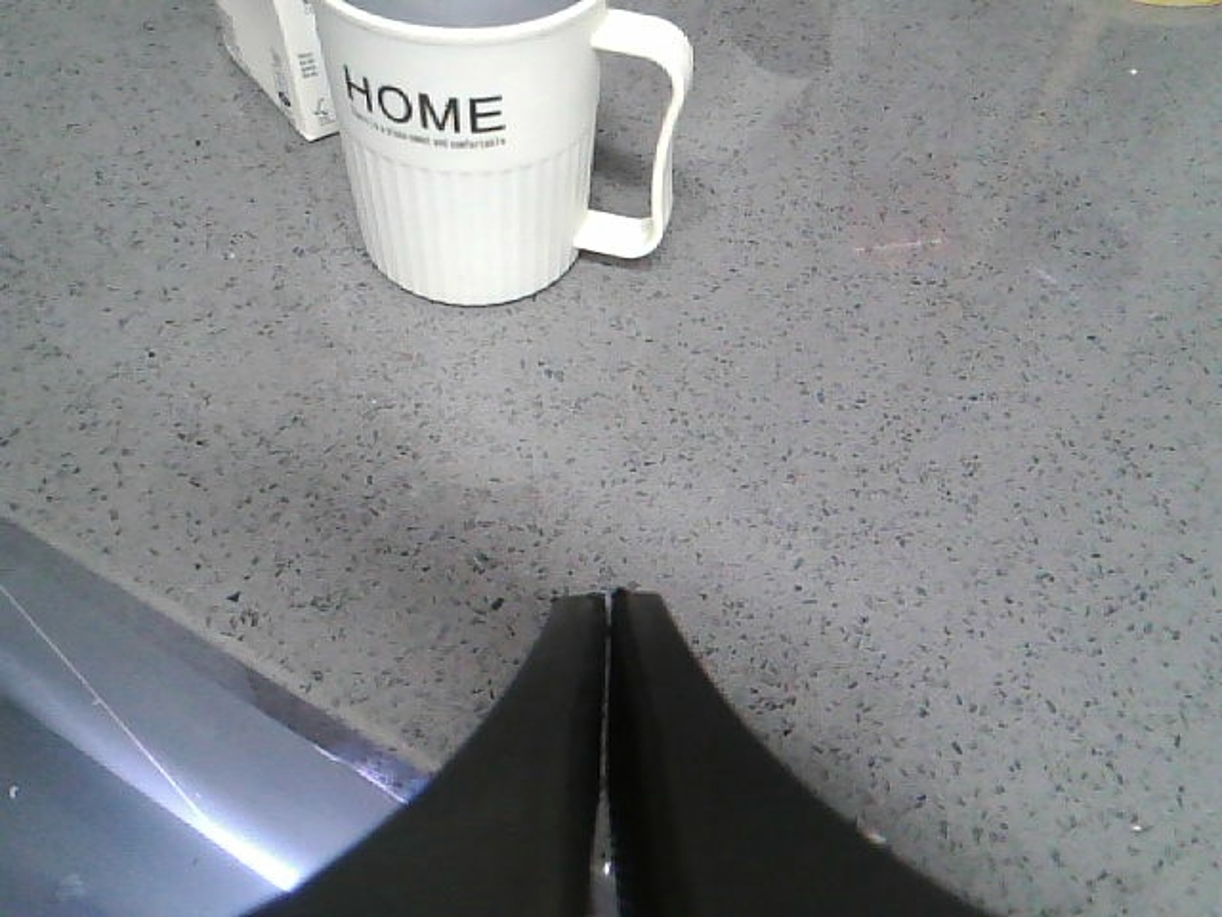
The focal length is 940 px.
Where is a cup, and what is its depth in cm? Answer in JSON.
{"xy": [464, 96], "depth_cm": 25.1}
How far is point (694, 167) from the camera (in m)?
0.37
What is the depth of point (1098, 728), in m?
0.23
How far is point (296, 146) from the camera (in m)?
0.36
